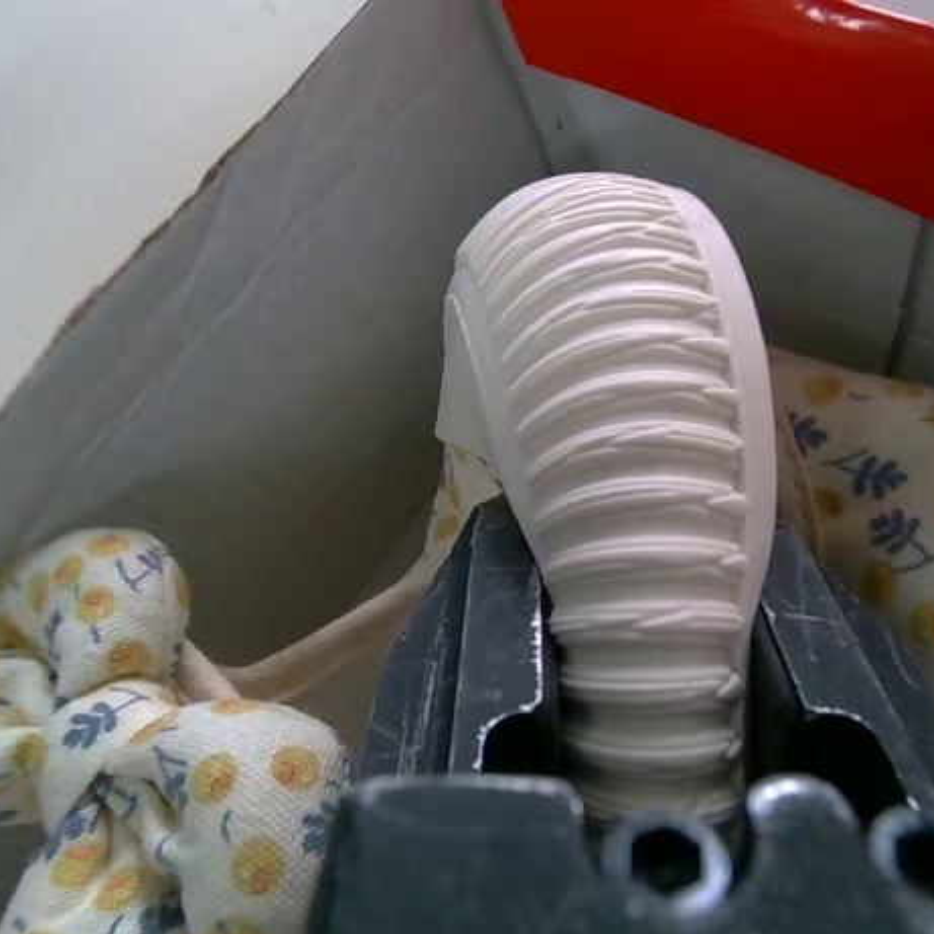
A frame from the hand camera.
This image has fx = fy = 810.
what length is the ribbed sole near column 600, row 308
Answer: About 6 cm, I think.
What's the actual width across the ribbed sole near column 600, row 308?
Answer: 2 cm wide.
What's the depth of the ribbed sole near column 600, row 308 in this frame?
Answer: It's about 7 cm away.
